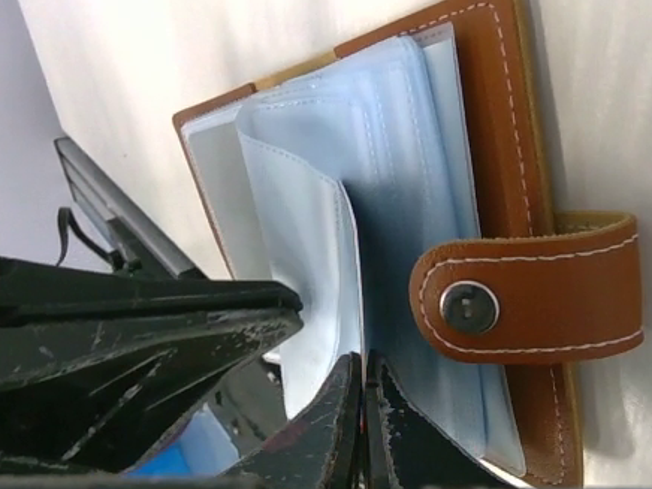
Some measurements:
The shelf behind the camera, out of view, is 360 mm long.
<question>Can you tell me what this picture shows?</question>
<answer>Dark gripper fingers are at an open brown leather holder with white stitching, a snap strap and clear plastic sleeves, lying on a pale surface.</answer>
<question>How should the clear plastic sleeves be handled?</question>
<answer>Turn them gently one at a time so they don't crease or tear.</answer>
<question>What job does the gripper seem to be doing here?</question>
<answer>It seems to be turning or separating the plastic sleeves of a leather holder.</answer>
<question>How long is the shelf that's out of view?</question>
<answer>360 mm</answer>
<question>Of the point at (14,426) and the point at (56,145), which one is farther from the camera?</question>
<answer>The point at (56,145)</answer>
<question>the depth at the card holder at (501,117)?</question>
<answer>0.107 metres</answer>
